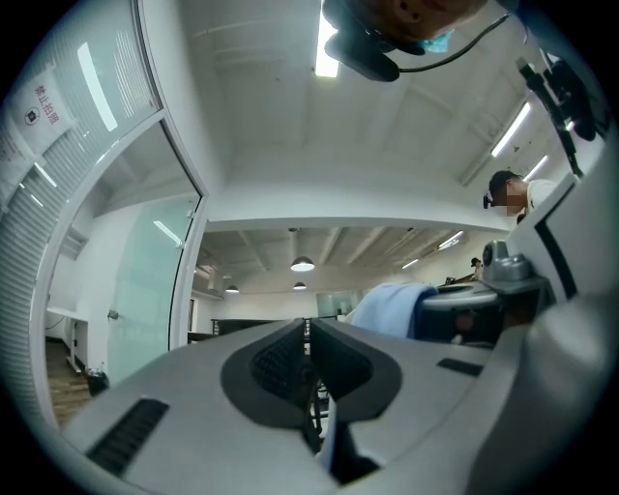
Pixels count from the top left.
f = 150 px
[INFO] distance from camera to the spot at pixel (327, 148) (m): 2.18
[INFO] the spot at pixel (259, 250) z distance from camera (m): 4.74
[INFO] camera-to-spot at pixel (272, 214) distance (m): 1.48
